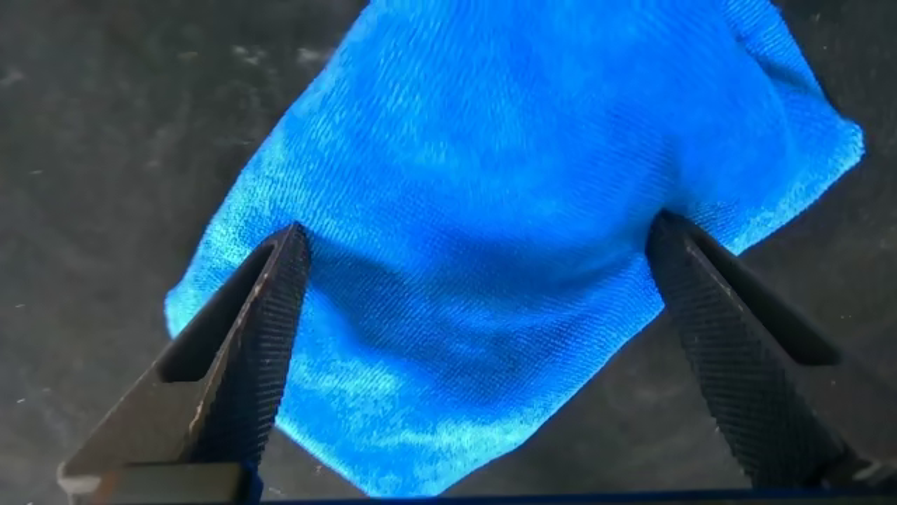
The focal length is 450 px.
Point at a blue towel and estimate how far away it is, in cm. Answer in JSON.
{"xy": [502, 125], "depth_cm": 11.0}
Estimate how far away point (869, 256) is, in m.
0.131
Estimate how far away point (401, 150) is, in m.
0.113
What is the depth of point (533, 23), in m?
0.103
